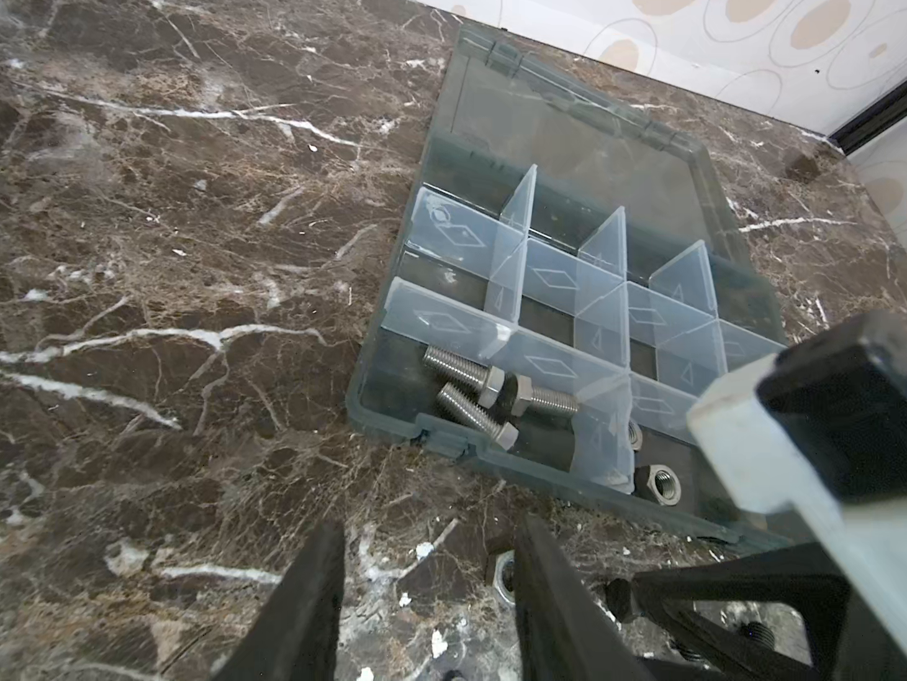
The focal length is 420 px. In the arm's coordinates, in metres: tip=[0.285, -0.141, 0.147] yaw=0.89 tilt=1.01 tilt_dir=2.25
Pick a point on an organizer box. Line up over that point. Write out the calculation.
Organizer box: pixel (565, 136)
Spot straight below the gripper: (338, 555)
Gap right in the picture ≈ 0.192 m
Gap up in the picture ≈ 0.342 m
Picture right, in the arm's axes = (cos(yaw), sin(yaw)) = (cos(0.89), sin(0.89)) = (0.629, 0.777)
Picture up, in the arm's axes = (-sin(yaw), cos(yaw)) = (-0.777, 0.629)
Move = gap right × picture right + gap up × picture up = 0.192 × (0.629, 0.777) + 0.342 × (-0.777, 0.629) = (-0.145, 0.364) m
Target = tip + move = (0.285, -0.141) + (-0.145, 0.364) = (0.140, 0.223) m
Distance to move = √((-0.145)² + 0.364²) = 0.392 m
Lined up already (within 0.02 m)? 0.392 ≥ 0.02, so no
